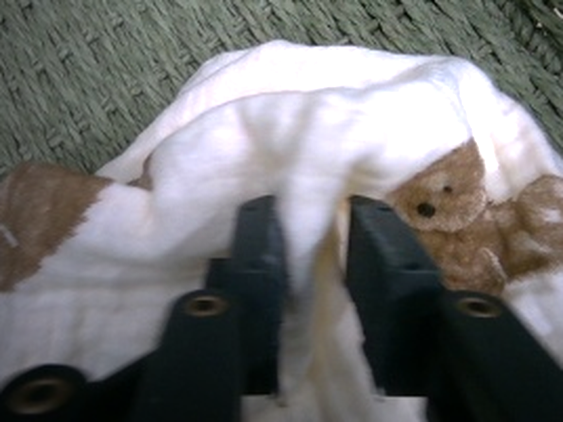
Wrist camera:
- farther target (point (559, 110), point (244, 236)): Point (559, 110).
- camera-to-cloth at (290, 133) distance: 9.7 centimetres.
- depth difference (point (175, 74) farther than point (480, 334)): 9.1 centimetres.
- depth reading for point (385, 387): 7.9 centimetres.
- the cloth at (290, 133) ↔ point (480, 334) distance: 5.4 centimetres.
